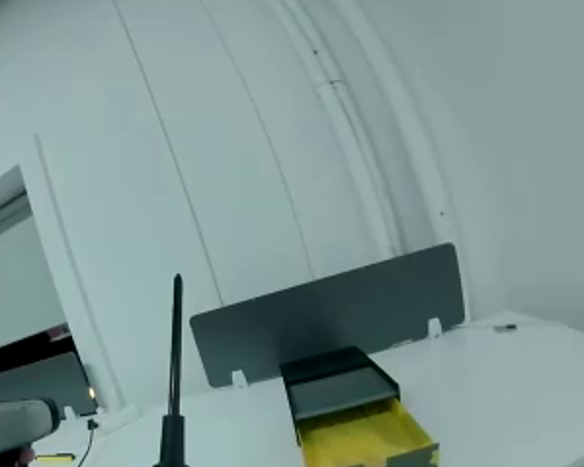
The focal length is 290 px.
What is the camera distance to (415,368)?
0.73 m

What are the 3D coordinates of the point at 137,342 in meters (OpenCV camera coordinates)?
(-0.515, 0.363, 0.869)

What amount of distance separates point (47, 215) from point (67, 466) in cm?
88.0

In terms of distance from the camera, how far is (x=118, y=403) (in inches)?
31.59

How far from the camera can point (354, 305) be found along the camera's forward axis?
34.21 inches

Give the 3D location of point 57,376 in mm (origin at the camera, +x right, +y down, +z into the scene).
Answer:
(-779, 460, 703)

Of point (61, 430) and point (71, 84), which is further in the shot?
point (71, 84)

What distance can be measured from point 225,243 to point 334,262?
0.36m

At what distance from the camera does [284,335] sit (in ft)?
2.73

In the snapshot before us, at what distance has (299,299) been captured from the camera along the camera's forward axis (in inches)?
33.27

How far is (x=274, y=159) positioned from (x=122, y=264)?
0.62 m

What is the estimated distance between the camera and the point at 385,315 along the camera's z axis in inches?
34.76

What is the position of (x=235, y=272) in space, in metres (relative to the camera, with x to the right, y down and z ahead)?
(-0.176, 0.121, 0.953)

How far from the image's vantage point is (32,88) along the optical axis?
0.94 metres

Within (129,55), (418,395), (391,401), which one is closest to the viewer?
(391,401)

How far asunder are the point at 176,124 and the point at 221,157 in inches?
7.86

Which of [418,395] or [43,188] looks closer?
[418,395]

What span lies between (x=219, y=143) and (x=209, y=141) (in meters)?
0.03

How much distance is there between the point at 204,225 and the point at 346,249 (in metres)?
0.46

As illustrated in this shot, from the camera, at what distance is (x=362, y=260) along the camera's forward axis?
1023 millimetres

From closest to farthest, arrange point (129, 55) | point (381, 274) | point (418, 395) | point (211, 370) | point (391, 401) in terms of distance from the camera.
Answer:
1. point (391, 401)
2. point (418, 395)
3. point (211, 370)
4. point (381, 274)
5. point (129, 55)

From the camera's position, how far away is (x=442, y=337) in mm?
886

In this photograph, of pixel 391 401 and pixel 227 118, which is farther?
pixel 227 118
